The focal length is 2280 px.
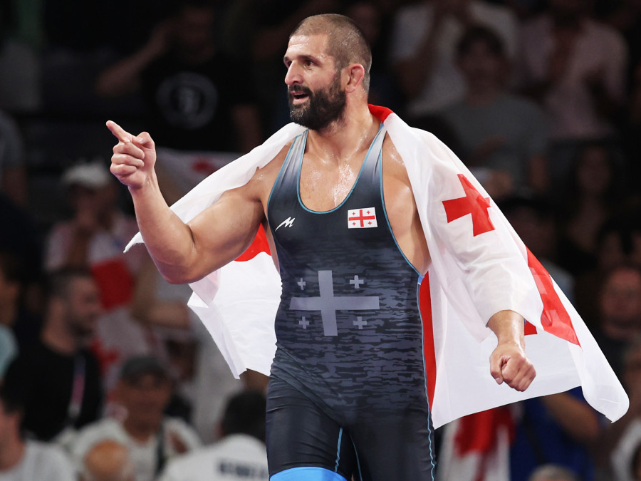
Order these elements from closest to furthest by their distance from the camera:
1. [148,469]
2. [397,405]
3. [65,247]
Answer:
[397,405]
[148,469]
[65,247]

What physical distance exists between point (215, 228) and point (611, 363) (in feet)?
20.4

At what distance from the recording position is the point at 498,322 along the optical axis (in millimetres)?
7257

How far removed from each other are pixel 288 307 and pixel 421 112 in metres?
9.99

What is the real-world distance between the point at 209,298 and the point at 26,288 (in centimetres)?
735

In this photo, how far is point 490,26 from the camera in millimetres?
18479

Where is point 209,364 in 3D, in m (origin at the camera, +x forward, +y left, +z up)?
(14.86, 0.72, -0.81)

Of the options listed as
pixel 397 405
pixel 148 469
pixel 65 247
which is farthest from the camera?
pixel 65 247

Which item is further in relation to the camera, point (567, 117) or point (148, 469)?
point (567, 117)

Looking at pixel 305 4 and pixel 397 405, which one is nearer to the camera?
pixel 397 405

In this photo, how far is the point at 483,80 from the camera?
56.9 feet

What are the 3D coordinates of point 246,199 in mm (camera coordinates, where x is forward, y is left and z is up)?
(8084, 261, 146)

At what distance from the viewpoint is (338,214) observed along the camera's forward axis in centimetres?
760

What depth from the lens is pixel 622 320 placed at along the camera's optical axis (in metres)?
14.2

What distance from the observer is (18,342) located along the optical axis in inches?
591

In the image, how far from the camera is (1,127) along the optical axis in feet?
55.8

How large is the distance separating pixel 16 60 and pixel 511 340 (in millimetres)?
11589

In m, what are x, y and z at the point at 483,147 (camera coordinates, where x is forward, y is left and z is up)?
(16.97, -1.22, 0.70)

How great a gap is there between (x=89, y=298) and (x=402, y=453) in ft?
23.5

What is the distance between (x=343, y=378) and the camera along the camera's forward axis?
7527mm

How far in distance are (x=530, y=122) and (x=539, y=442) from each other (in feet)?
15.2

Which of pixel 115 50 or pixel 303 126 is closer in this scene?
pixel 303 126

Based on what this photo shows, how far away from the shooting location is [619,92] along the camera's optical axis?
18.6 m
